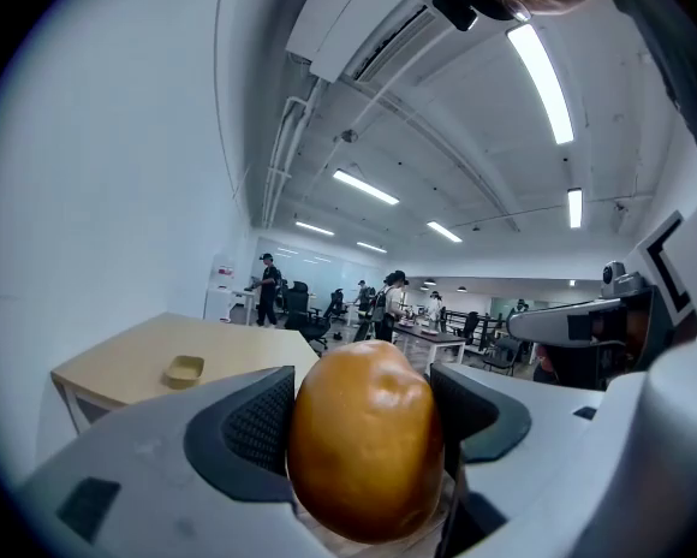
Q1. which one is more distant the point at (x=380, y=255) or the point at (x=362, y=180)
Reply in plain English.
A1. Checking the point at (x=380, y=255) against the point at (x=362, y=180), the farther from the camera turns out to be the point at (x=380, y=255).

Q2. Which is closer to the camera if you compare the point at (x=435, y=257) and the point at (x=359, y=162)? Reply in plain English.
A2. Between the point at (x=359, y=162) and the point at (x=435, y=257), the nearer to the camera turns out to be the point at (x=359, y=162).

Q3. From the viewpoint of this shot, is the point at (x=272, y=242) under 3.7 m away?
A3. no

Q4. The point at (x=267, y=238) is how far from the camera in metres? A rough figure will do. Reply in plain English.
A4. In this image, the depth of the point at (x=267, y=238) is roughly 4.9 m.

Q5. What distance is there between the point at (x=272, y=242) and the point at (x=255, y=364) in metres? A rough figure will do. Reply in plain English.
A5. Measured point to point, the point at (x=272, y=242) and the point at (x=255, y=364) are 4.8 m apart.

